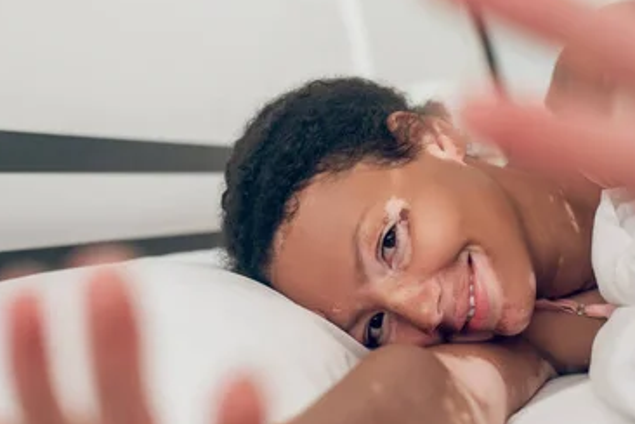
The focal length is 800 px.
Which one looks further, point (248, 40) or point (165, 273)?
point (248, 40)

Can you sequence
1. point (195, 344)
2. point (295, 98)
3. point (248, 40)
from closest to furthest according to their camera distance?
point (195, 344), point (295, 98), point (248, 40)

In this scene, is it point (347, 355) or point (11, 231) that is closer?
point (347, 355)

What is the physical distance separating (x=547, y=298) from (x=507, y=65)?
1.69 m

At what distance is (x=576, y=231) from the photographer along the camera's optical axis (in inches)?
40.5

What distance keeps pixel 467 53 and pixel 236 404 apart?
2307 mm

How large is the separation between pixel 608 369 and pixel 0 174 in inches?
37.4

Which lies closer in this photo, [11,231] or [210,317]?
[210,317]

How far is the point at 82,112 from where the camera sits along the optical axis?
4.53 feet

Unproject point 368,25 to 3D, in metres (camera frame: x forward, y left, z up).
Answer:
(2.26, -0.14, 0.52)

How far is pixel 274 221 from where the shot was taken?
0.95 meters

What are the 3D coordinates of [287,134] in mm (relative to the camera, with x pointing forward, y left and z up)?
(1009, 37, 96)

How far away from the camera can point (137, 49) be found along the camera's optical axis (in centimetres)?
149

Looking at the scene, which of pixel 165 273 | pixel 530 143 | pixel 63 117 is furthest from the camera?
pixel 63 117

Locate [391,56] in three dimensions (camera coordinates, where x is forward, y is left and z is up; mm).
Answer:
(2315, -213, 444)

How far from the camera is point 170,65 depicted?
1564mm

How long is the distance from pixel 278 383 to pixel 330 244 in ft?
0.67

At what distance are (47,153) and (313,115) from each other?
45 centimetres

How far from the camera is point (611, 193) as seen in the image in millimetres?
848

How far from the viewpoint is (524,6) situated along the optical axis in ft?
1.06

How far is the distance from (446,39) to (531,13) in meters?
2.20

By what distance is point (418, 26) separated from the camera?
94.5 inches

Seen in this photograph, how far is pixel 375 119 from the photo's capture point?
1.04 meters
